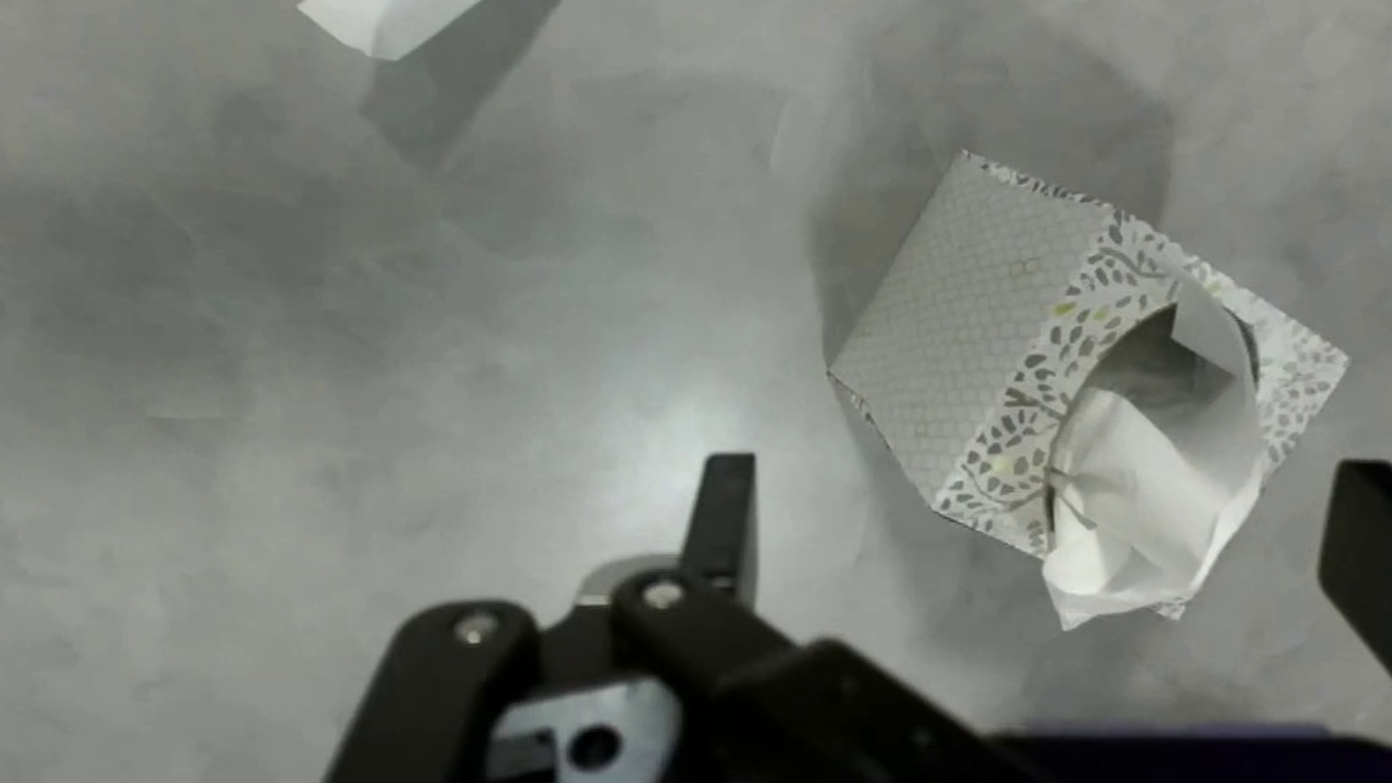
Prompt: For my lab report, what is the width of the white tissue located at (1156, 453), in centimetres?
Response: A gripper closing on the white tissue located at (1156, 453) needs an opening of about 6.6 centimetres.

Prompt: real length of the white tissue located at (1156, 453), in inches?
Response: Measured end to end, the white tissue located at (1156, 453) is approximately 4.3 inches.

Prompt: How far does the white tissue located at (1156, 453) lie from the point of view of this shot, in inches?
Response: The white tissue located at (1156, 453) appears at a camera distance of 11.9 inches.

